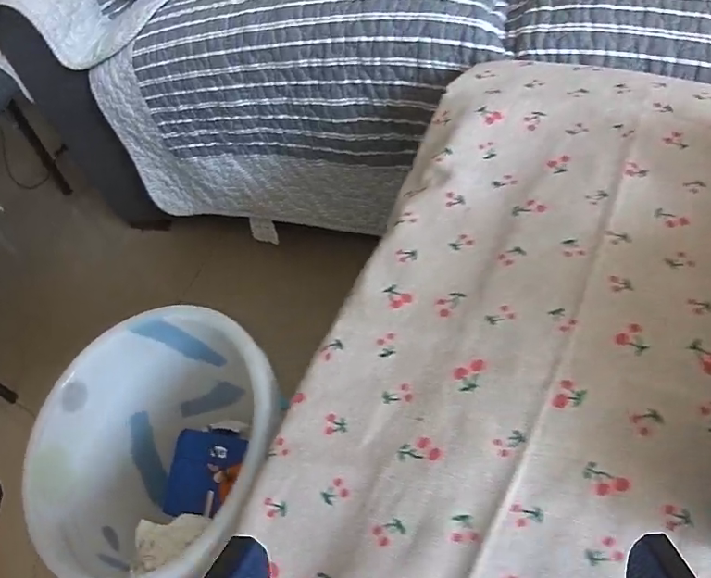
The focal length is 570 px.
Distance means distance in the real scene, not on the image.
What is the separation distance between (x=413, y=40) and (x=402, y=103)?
6.3 centimetres

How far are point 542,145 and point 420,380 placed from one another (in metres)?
0.176

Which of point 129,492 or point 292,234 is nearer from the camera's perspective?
point 129,492

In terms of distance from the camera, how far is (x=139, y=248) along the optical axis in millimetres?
999

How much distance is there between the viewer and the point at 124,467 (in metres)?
0.403

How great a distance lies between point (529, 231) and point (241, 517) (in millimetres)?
206

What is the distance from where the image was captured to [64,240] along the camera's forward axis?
3.744 ft

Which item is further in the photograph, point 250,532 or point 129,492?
point 129,492

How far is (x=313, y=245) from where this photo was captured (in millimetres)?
831

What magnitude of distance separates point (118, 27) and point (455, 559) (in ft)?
2.393

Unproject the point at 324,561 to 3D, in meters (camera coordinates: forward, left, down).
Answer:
(0.221, 0.016, 0.113)

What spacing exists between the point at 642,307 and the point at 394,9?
0.342m

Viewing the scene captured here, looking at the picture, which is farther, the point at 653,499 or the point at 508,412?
the point at 508,412

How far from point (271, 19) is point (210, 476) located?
0.417m

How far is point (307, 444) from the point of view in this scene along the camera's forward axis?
260 millimetres

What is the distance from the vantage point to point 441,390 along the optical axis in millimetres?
250

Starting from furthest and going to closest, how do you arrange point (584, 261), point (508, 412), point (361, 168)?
point (361, 168) → point (584, 261) → point (508, 412)

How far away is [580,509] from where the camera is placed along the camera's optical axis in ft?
0.638

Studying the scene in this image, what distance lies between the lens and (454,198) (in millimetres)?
333

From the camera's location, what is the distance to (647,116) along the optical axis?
32.1 cm

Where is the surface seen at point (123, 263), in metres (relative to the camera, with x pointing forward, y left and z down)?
(0.988, 0.425, -0.060)

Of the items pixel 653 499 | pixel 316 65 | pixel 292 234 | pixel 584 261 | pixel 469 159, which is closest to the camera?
pixel 653 499

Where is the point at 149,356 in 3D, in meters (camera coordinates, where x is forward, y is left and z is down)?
(0.385, 0.147, 0.042)
